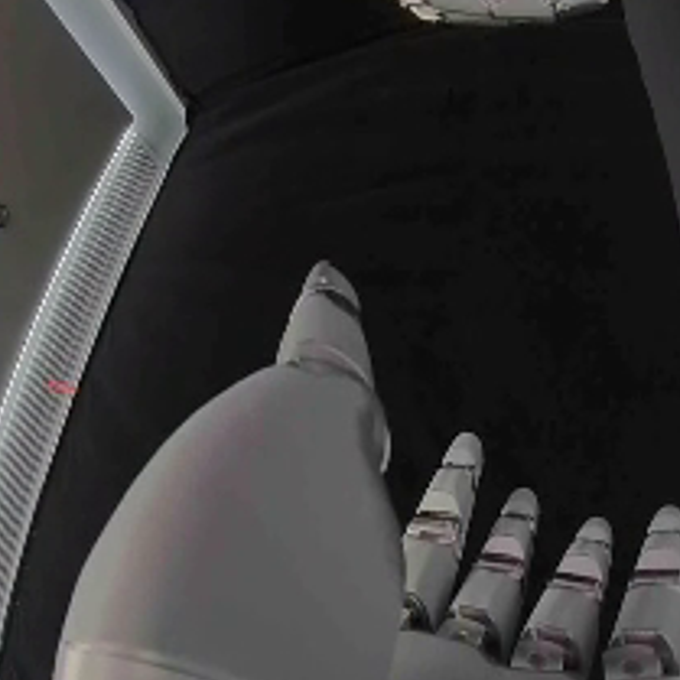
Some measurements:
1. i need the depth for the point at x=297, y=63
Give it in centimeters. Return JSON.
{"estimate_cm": 157.6}
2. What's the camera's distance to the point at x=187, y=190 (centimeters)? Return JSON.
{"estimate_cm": 141.7}
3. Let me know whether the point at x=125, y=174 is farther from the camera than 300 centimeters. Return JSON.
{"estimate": false}
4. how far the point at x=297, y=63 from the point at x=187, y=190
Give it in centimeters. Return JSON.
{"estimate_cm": 59.5}
